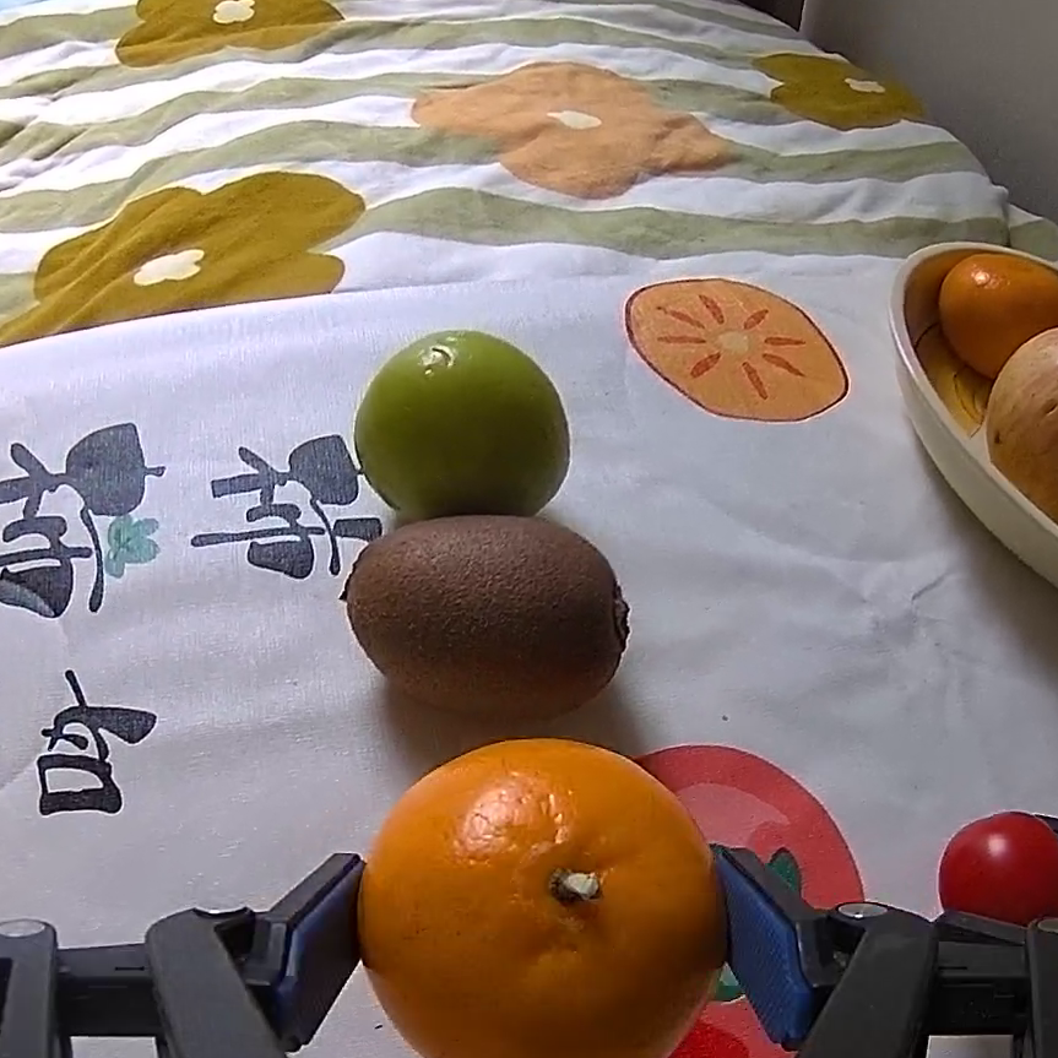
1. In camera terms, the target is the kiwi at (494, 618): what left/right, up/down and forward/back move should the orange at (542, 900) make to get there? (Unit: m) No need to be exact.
left: 0.01 m; up: 0.04 m; forward: 0.08 m
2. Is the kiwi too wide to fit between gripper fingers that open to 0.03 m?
yes
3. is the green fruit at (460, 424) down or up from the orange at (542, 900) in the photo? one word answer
up
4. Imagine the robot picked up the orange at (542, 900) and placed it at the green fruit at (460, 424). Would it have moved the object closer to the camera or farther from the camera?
farther
